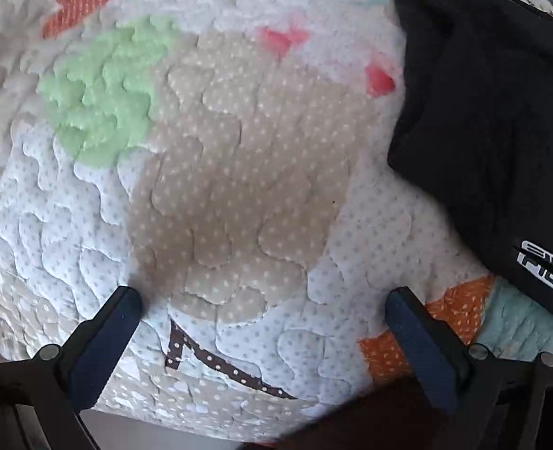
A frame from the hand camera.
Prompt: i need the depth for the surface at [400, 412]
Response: 10.1 cm.

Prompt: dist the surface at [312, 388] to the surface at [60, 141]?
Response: 16.7 cm.

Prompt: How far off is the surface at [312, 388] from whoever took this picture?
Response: 11.8 cm.

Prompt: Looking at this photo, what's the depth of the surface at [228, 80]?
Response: 11.9 cm.

